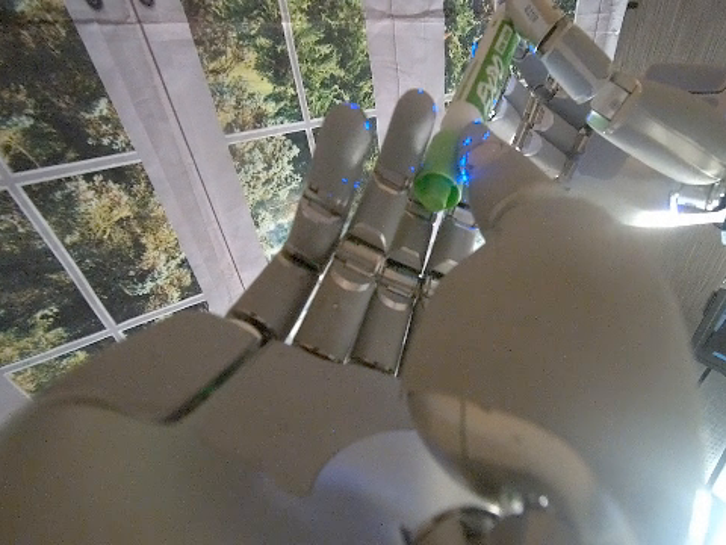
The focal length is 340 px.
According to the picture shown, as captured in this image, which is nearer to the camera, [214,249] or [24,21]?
[24,21]

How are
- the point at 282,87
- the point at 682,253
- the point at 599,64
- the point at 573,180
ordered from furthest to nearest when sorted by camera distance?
the point at 682,253 → the point at 282,87 → the point at 573,180 → the point at 599,64

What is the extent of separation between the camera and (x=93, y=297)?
19.76 inches

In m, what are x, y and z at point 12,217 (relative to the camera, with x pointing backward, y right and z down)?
(-0.437, -0.375, -0.054)

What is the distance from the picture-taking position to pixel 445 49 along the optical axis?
0.583 metres

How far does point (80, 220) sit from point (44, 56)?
0.157 metres

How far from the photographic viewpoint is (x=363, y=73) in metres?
0.537

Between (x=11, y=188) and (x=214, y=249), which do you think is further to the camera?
(x=214, y=249)

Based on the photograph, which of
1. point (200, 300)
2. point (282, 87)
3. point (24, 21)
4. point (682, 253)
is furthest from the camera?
point (682, 253)

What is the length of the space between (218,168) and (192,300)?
0.623ft

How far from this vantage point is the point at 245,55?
46.6 cm

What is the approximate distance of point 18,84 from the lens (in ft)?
1.306

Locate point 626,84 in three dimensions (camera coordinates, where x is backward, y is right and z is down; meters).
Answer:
(-0.138, 0.119, -0.079)

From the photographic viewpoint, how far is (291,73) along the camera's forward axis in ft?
1.627

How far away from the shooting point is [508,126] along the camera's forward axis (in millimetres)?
217

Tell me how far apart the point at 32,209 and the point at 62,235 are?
3.4 cm

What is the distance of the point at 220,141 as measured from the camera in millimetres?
492

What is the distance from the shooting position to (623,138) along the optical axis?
0.145 m

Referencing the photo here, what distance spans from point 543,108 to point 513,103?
2.0 cm

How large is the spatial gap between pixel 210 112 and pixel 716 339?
2.063 m

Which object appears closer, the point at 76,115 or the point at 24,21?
the point at 24,21

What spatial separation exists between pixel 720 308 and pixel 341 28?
1.823m

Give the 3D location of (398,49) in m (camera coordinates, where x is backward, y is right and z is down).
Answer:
(-0.547, 0.061, -0.328)
